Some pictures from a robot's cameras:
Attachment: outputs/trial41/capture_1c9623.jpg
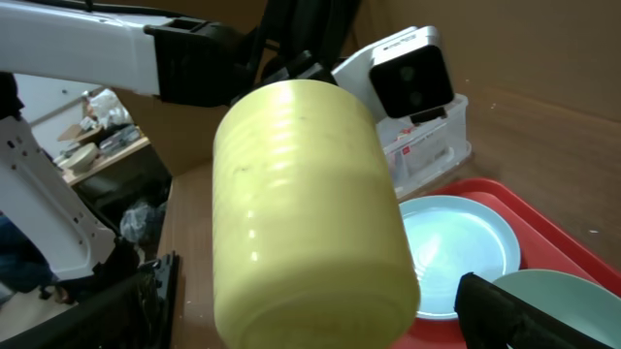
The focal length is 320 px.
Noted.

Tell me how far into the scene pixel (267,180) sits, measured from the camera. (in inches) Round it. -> approx. 4 inches
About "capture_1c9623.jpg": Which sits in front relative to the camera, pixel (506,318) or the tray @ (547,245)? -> pixel (506,318)
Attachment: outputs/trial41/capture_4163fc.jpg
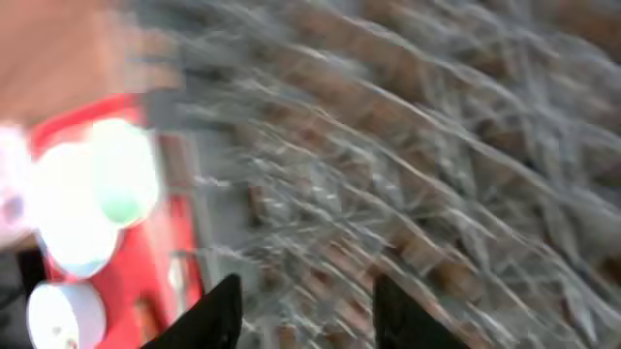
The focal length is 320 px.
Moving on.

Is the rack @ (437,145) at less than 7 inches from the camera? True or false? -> false
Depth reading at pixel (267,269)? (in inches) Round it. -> approx. 12 inches
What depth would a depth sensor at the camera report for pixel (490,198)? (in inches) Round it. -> approx. 9 inches
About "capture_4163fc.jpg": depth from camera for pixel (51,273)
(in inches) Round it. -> approx. 19 inches
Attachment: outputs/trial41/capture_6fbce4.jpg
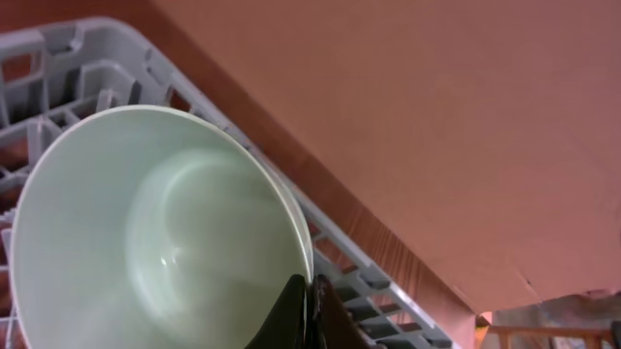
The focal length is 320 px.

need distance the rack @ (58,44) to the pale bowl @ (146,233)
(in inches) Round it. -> approx. 8 inches
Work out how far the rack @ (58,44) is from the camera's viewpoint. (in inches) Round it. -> approx. 10 inches
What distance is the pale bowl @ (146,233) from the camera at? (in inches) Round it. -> approx. 6 inches
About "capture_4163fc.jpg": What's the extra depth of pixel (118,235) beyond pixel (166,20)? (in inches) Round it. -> approx. 4 inches
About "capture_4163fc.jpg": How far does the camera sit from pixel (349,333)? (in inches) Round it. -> approx. 11 inches
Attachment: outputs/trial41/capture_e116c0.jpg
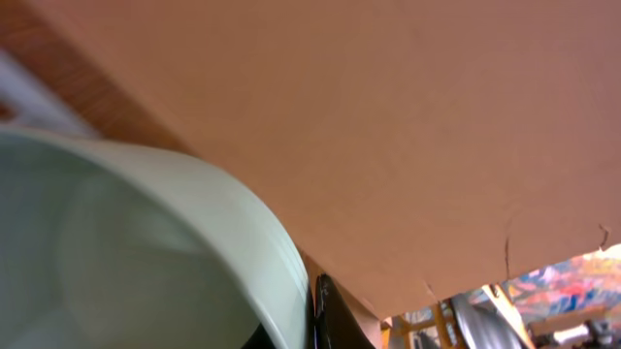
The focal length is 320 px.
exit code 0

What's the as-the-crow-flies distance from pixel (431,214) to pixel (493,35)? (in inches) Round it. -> approx. 8 inches
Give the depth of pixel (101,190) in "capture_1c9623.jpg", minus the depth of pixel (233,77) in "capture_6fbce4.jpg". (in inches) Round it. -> 63 inches
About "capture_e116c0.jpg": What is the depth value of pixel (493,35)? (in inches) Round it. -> approx. 10 inches
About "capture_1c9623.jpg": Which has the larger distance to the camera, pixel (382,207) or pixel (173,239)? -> pixel (173,239)
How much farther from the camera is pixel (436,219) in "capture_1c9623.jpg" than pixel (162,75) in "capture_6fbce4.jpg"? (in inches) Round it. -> 6 inches
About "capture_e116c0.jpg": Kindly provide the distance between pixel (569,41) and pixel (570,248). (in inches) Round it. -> approx. 12 inches
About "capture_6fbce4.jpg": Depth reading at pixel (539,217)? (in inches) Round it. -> approx. 15 inches
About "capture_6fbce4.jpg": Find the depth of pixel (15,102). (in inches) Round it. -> approx. 10 inches
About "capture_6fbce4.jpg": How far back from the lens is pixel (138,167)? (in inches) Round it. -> approx. 5 inches
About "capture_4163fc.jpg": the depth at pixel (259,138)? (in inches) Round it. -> approx. 12 inches
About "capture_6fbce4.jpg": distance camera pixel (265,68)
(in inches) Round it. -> approx. 17 inches
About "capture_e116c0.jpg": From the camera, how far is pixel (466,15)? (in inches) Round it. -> approx. 10 inches
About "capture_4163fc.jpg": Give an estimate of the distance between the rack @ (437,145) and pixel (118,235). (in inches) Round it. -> approx. 16 inches
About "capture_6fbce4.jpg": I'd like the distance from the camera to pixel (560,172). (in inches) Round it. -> approx. 14 inches
